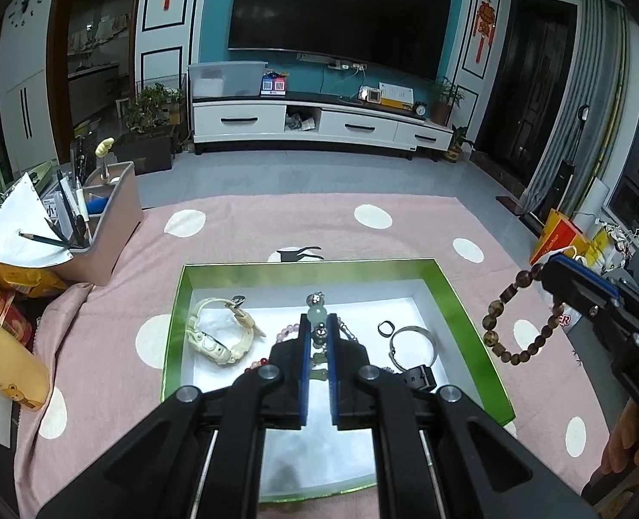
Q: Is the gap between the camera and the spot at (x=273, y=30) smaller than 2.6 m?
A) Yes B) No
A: A
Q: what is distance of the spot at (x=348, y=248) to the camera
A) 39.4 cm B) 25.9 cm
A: A
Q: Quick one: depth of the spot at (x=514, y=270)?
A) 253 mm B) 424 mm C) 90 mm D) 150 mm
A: B
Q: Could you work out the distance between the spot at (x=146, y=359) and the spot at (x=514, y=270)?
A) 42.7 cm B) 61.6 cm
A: B
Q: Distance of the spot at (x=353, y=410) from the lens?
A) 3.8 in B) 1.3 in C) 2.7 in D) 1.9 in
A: C
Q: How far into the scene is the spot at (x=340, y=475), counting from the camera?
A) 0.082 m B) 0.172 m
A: B
